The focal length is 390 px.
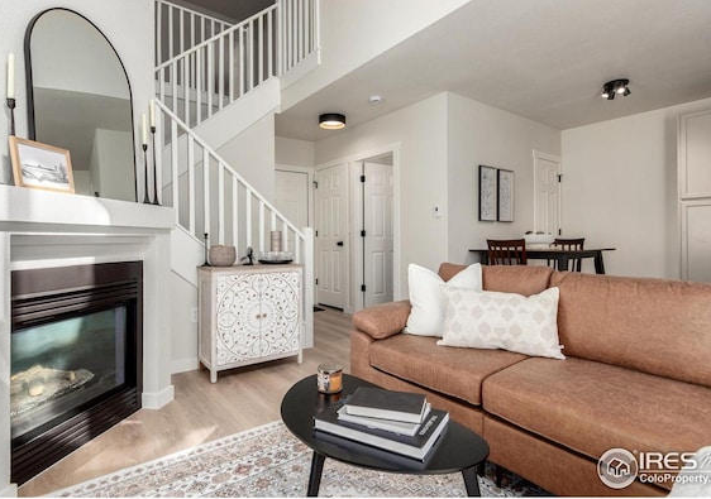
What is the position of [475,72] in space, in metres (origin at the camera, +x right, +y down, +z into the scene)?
(1.07, -1.60, 3.47)

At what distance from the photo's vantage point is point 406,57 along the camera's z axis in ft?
10.3

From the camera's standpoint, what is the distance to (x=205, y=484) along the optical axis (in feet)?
5.23

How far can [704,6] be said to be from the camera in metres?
2.51

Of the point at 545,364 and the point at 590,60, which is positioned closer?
the point at 545,364

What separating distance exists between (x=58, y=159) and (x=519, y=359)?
2.38 meters

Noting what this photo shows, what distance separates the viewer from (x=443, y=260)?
3925 mm

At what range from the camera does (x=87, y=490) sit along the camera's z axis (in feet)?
5.12

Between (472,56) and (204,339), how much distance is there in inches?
122

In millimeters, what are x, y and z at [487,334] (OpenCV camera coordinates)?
(666, 427, 1969)

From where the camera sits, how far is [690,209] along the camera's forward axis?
12.9 feet

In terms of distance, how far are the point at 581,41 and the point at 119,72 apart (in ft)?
10.6

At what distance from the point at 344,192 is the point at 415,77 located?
203cm

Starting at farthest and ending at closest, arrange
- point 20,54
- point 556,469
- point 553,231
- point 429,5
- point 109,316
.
point 553,231 > point 429,5 > point 109,316 > point 20,54 > point 556,469

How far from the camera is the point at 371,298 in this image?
17.1 ft

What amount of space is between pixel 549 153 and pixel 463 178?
1927 mm

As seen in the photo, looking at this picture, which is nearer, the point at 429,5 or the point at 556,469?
the point at 556,469

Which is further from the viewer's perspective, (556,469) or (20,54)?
(20,54)

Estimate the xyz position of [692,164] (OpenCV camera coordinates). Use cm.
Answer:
(336, -85, 390)

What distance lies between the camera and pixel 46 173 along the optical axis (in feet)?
5.60

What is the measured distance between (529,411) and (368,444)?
69 centimetres

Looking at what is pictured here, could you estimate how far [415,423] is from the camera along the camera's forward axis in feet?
3.67

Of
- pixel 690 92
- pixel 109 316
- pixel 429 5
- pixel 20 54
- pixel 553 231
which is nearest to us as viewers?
pixel 20 54
